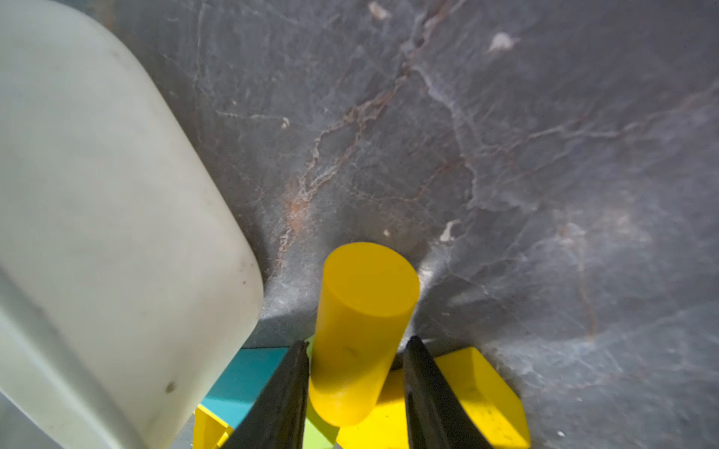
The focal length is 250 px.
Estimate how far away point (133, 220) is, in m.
0.075
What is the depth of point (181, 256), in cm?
8.3
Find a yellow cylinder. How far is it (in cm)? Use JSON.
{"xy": [358, 371], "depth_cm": 7.8}
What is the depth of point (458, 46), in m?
0.060
